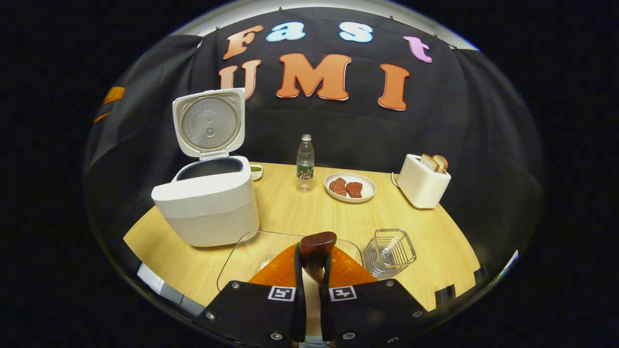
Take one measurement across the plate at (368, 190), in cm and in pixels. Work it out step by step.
Real size ≈ 20.6 cm
Edges: (324, 181), (375, 193)
Apparent size = √((375 − 324)² + (193 − 181)²) = 52 px
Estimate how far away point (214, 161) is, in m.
0.433
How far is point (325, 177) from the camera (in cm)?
69.4
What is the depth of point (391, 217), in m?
0.427
